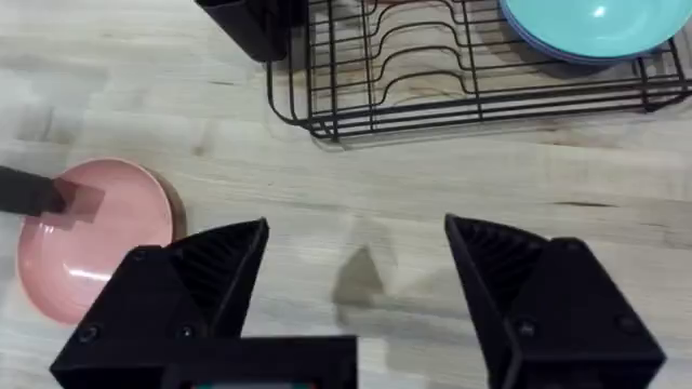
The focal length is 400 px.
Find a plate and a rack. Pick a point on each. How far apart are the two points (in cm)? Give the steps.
Plate: at (76, 242), depth: about 43.9 cm
Rack: at (397, 65), depth: about 43.5 cm
Difference in the image plane: about 40.7 cm
Depth difference = 43.9 - 43.5 = 0.4 cm
Straight-line distance = sqrt(difference in the image plane^2 + depth difference^2) = sqrt(40.7^2 + 0.4^2) = 40.7 cm
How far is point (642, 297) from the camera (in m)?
0.356
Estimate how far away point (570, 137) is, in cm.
39.5
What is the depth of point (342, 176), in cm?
41.7
